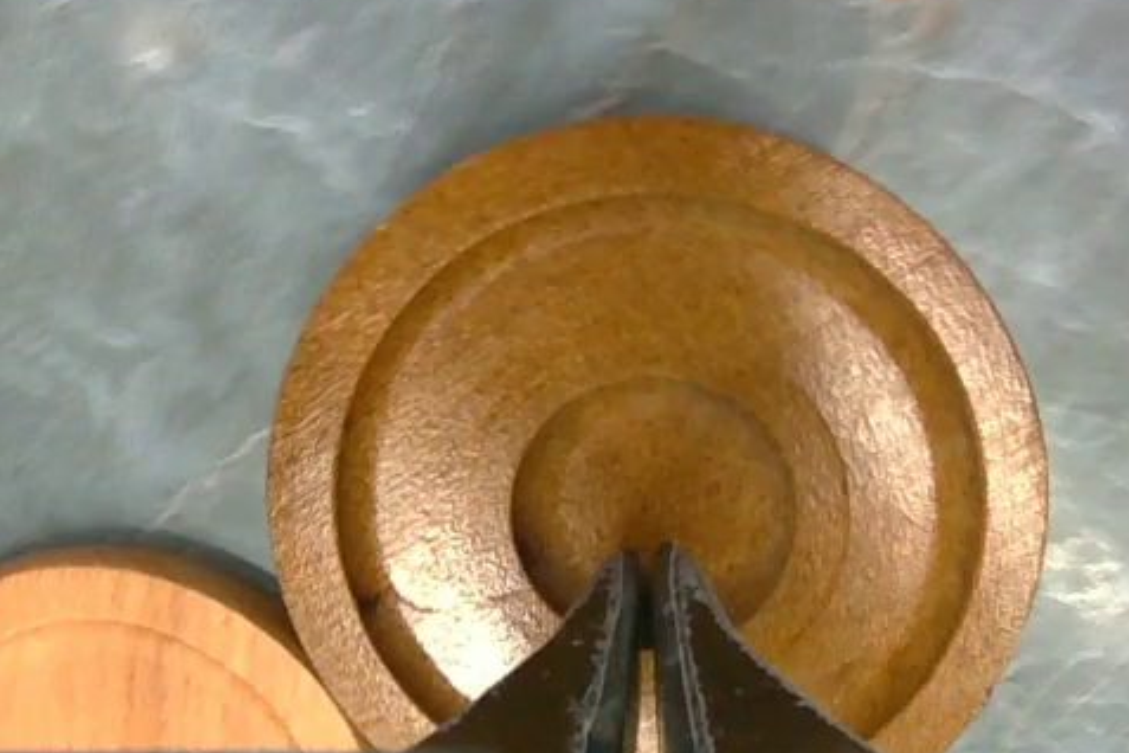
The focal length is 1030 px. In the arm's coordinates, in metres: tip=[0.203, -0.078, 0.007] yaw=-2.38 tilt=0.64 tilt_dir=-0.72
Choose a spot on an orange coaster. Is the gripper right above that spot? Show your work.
Orange coaster: at (105, 652)
Going straight down, the gripper lands at: (647, 560)
Gap right in the image ≈ -0.085 m
Gap up in the image ≈ -0.015 m
Image right, in the arm's axes = (cos(yaw), sin(yaw)) = (cos(-2.38), sin(-2.38)) = (-0.724, -0.690)
Image up, in the arm's axes = (-sin(yaw), cos(yaw)) = (0.690, -0.724)
Move = gap right × image right + gap up × image up = -0.085 × (-0.724, -0.690) + (-0.015) × (0.690, -0.724) = (0.051, 0.070) m
New position = tip + move = (0.203, -0.078) + (0.051, 0.070) = (0.254, -0.008) m
Length of the move = √(0.051² + 0.070²) = 0.087 m
Lined up (within 0.02 m)? 0.087 ≥ 0.02, so no
